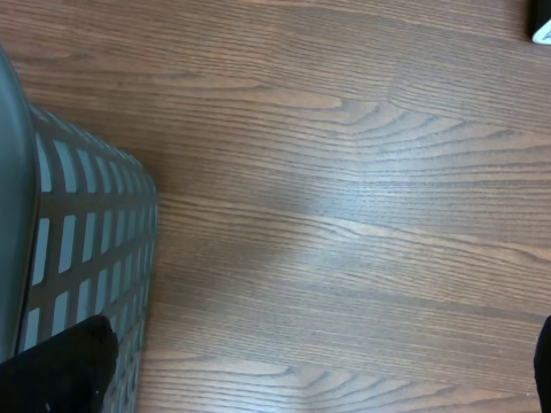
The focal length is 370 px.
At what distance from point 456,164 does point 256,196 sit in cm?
21.1

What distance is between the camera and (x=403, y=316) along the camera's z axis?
387mm

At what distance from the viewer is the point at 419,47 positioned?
37.2 cm

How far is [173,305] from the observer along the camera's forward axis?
0.392 metres

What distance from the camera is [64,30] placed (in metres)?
0.382

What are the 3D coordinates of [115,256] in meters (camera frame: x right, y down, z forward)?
(-0.102, 0.032, 0.247)

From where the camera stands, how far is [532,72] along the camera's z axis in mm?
370

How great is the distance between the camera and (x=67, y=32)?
38.2 cm

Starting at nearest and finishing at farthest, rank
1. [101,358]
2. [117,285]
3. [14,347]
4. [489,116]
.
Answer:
[101,358]
[14,347]
[117,285]
[489,116]

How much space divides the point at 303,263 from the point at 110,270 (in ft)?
0.651

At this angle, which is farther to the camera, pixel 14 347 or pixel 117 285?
pixel 117 285

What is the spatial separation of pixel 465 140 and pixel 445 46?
0.326 ft

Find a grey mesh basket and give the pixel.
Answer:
(74, 230)

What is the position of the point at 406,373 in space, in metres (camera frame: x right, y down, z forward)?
(0.142, 0.180, 0.390)

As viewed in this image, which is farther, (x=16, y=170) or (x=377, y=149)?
(x=377, y=149)

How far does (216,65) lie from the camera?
37.9 cm

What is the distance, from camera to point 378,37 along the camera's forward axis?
37.3 centimetres

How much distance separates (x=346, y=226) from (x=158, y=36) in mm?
268
